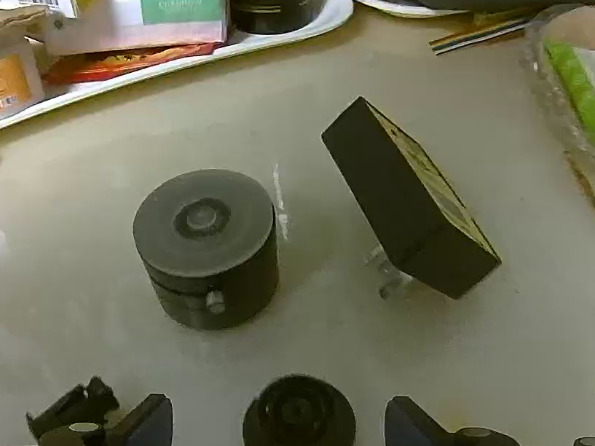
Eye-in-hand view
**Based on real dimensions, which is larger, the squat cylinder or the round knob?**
the squat cylinder

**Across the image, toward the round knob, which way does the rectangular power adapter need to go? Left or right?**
left

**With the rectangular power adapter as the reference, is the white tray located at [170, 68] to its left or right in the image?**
left

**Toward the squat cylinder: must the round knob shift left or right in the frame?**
left

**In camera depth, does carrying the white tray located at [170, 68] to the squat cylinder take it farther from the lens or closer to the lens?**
closer

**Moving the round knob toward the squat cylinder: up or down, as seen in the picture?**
up

